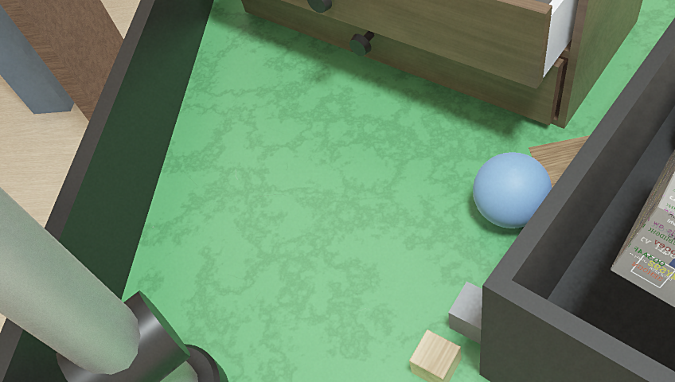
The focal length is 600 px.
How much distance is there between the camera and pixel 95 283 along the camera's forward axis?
14.98 inches

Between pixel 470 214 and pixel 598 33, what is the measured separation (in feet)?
0.719

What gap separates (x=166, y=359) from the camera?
1.426ft

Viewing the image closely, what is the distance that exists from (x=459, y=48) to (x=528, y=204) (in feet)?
0.530

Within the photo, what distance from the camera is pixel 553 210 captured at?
1.316 ft

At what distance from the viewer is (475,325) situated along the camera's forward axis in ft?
1.658

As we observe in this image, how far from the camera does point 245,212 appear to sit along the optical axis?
0.662 m

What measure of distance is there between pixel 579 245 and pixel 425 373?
0.605 feet

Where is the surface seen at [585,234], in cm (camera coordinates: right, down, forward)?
(22.6, 4.0, 54.5)

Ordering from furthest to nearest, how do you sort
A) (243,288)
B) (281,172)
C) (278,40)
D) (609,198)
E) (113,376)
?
(278,40) > (281,172) > (243,288) > (609,198) > (113,376)

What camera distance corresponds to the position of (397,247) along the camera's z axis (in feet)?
1.975

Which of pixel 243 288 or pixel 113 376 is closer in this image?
pixel 113 376

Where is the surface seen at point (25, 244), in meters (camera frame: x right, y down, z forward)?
(-0.166, 0.029, 0.318)

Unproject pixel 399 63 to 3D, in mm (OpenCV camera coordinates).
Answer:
(76, -155, 726)

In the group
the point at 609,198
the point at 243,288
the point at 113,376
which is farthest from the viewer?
the point at 243,288

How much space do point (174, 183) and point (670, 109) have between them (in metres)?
0.553

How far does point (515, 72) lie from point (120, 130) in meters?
0.407

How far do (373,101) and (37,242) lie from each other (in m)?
0.471

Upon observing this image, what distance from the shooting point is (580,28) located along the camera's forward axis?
543 millimetres

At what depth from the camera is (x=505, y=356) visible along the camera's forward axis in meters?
0.442

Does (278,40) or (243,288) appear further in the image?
(278,40)

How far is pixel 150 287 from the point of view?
0.627m
